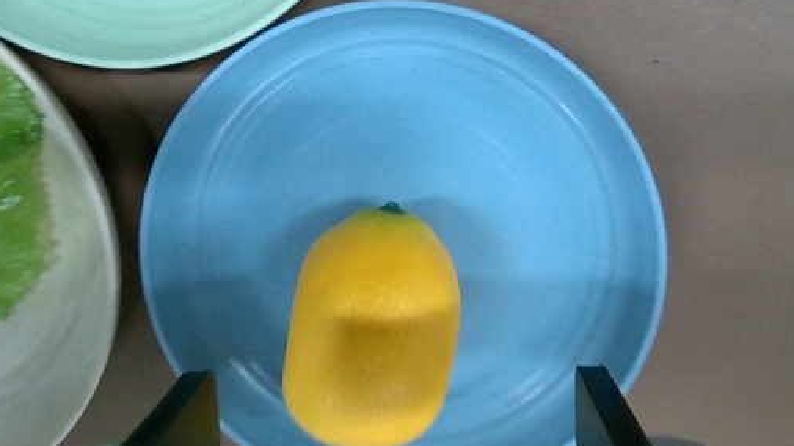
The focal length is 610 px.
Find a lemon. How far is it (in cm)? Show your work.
Location: (375, 319)
Endpoints: (293, 315), (457, 339)
Span in the image = sqrt((457 - 293)^2 + (339 - 315)^2) = 166 px
True span ≈ 5.4 cm
Depth = focal length * true span / span in the image = 610 * 5.4 / 166 = 19.8 cm
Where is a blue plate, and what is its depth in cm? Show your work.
Location: (438, 109)
Endpoints: (230, 435), (573, 64)
Span in the image = sqrt((573 - 230)^2 + (435 - 64)^2) = 505 px
True span ≈ 19.2 cm
Depth = focal length * true span / span in the image = 610 * 19.2 / 505 = 23.2 cm
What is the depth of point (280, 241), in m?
0.241
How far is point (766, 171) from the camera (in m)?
0.237
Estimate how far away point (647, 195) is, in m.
0.215
